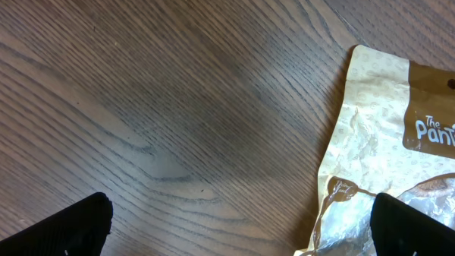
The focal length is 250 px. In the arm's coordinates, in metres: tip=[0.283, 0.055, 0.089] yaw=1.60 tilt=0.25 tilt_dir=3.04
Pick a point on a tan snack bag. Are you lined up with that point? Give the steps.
Tan snack bag: at (402, 153)
Going straight down, the gripper lands at: (232, 136)
Error right in the picture ≈ 0.139 m
Error up in the picture ≈ -0.014 m
Picture right, in the arm's axes = (cos(yaw), sin(yaw)) = (cos(1.60), sin(1.60)) = (-0.029, 1.000)
Picture up, in the arm's axes = (-sin(yaw), cos(yaw)) = (-1.000, -0.029)
Move = error right * picture right + error up * picture up = 0.139 * (-0.029, 1.000) + (-0.014) * (-1.000, -0.029) = (0.010, 0.139) m
New position = tip + move = (0.283, 0.055) + (0.010, 0.139) = (0.293, 0.194) m
Length of the move = sqrt(0.010^2 + 0.139^2) = 0.139 m
Lined up (within 0.02 m)? 0.139 >= 0.02, so no
